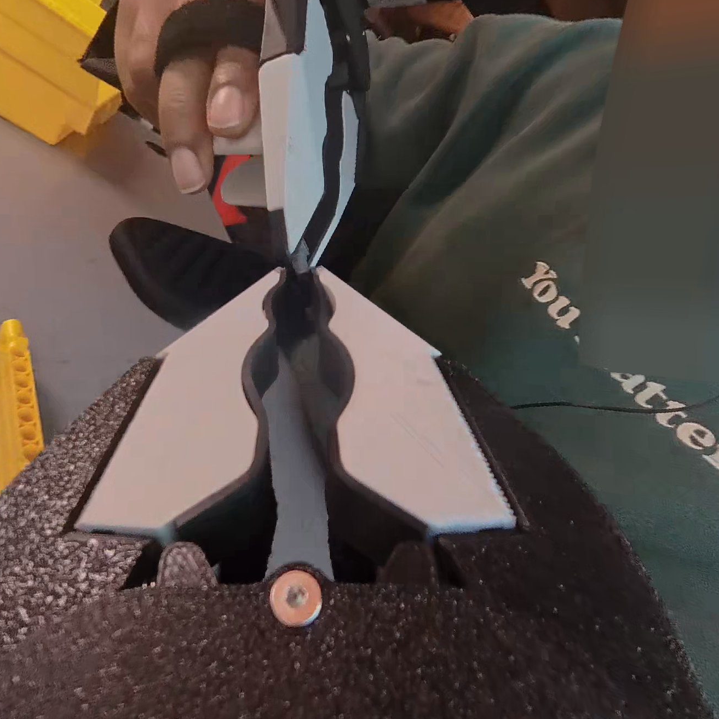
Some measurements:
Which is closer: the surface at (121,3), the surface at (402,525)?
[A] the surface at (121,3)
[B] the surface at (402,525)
B
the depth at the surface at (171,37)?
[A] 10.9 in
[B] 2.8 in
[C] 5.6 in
C
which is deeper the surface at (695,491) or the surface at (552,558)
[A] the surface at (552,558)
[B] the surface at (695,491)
B
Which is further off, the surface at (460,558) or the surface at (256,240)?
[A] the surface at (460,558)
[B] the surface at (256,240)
B
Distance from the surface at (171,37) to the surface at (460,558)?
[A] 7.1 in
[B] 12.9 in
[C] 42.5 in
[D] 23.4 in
A
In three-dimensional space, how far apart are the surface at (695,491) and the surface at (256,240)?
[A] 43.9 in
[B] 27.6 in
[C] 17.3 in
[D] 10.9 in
C
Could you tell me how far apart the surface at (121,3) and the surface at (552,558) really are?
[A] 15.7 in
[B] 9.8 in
B
